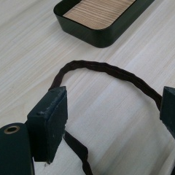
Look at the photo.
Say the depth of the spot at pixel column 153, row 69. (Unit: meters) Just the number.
0.179
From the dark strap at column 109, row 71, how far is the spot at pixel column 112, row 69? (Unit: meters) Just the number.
0.004
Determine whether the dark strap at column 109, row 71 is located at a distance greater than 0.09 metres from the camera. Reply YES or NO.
YES
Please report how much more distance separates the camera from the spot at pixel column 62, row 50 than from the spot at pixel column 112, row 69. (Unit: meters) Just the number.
0.036
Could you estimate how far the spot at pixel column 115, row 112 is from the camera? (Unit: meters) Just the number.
0.164
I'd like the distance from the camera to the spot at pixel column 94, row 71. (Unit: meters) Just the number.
0.195
